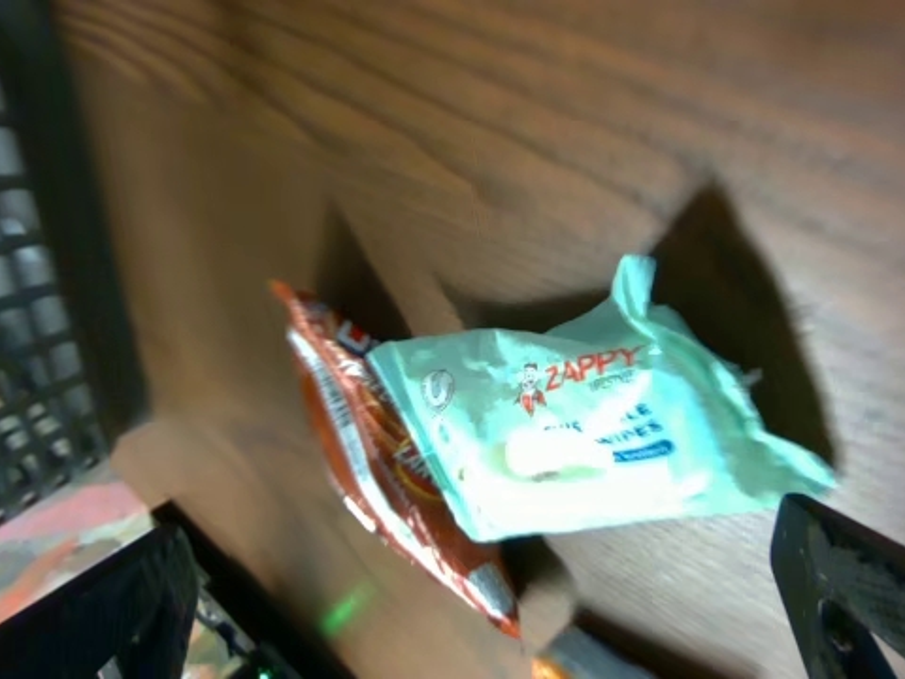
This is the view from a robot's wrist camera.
How far should the hand move laterally to line up with the teal packet (centimetres)? A rough figure will do.
right by 3 cm
Measured only along the gripper's pointing direction, how far away from the fingertips is the teal packet (centimetres)? A rough figure will do.
7 cm
